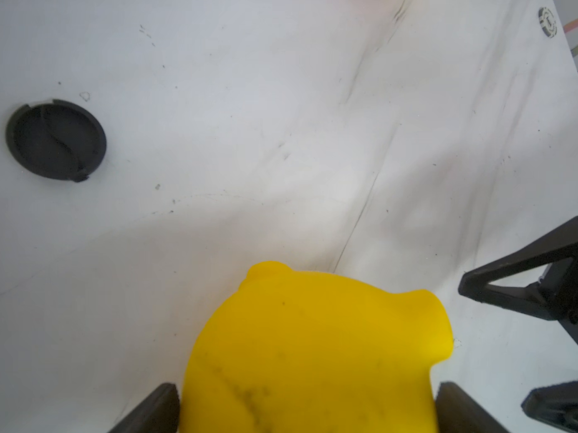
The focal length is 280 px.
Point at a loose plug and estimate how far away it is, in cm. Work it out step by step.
Pixel: (56, 140)
Opposite edges: (46, 177), (65, 101)
Size in the image = √((65 - 46)² + (177 - 101)²) = 78 px
Real size ≈ 3.4 cm
Distance from the camera = focal length × real size / size in the image = 280 × 3.4 / 78 = 12.2 cm
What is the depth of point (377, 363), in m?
0.08
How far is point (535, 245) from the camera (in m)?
0.16
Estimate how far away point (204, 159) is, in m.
0.16
